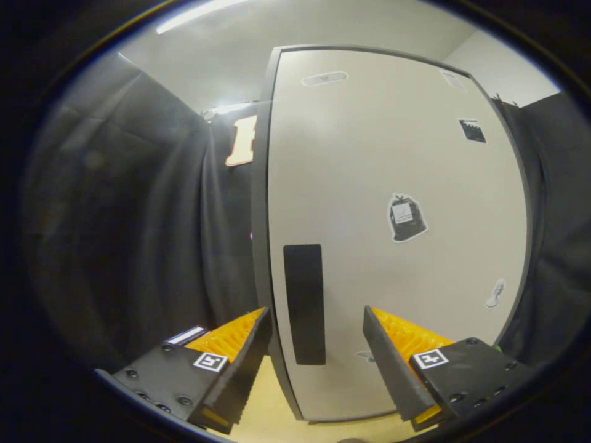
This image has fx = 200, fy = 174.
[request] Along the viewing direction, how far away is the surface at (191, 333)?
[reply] About 397 millimetres
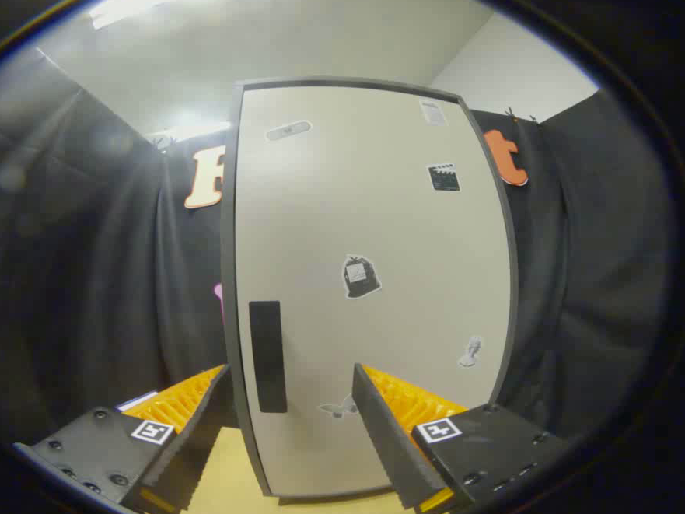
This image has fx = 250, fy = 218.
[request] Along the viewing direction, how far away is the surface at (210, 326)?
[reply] About 719 millimetres
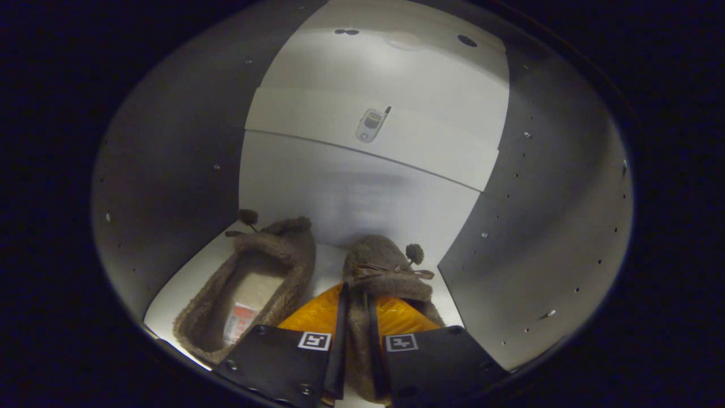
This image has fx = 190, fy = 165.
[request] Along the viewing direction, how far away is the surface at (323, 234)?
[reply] About 262 millimetres
